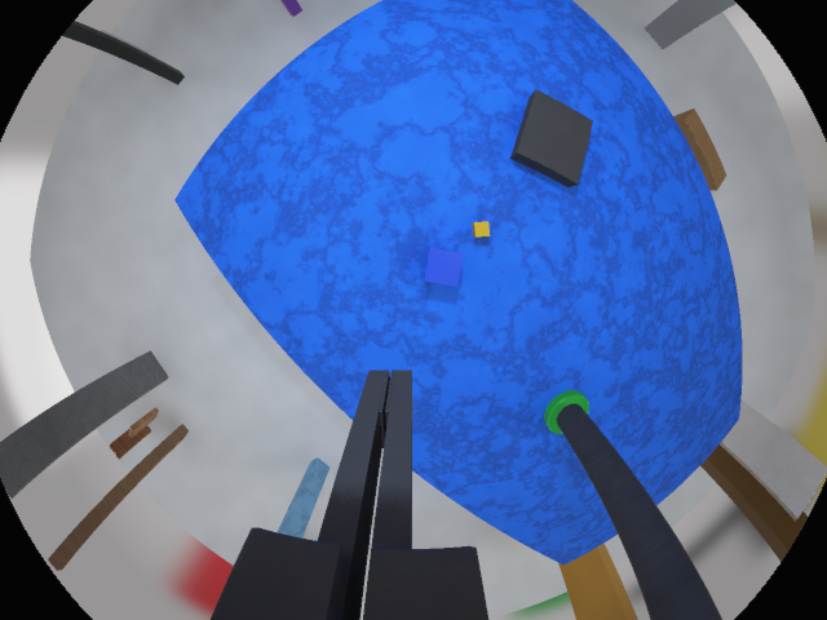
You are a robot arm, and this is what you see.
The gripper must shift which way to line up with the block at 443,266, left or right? right
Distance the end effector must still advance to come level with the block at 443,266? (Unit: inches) 9.9
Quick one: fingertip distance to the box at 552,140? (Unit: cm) 39.8
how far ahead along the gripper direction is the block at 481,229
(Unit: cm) 27.3
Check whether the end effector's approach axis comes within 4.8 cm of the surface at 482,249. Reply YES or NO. NO.
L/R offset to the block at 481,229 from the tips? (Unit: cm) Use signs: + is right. +10.2
